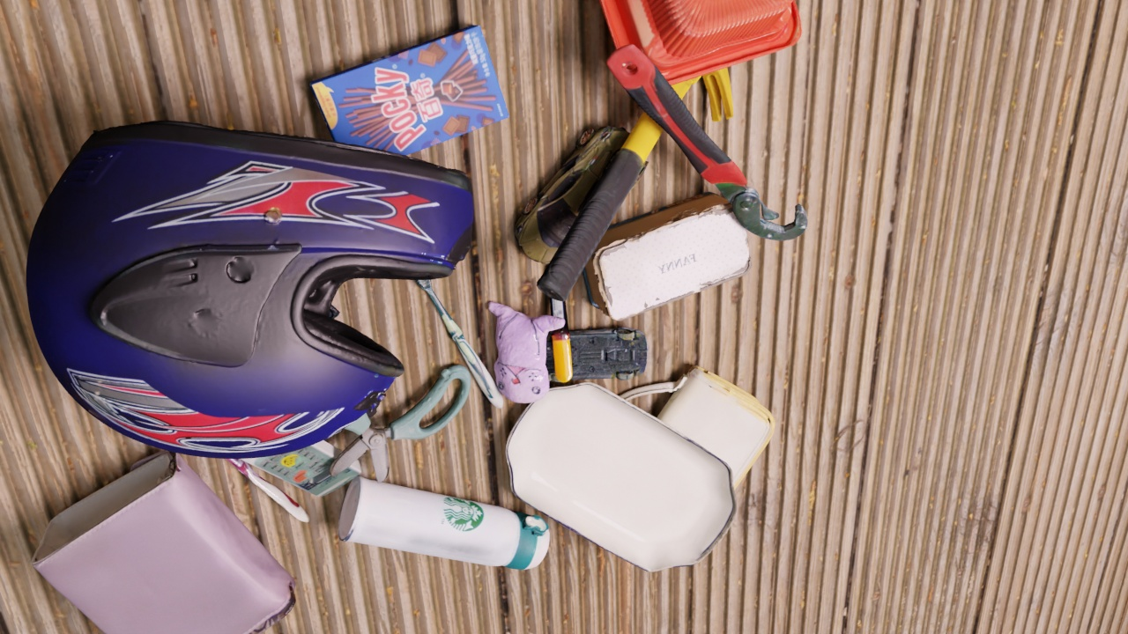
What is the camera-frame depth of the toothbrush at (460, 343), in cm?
82.3
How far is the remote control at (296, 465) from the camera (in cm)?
78.3
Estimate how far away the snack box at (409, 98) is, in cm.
72.2
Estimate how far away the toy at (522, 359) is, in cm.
83.4
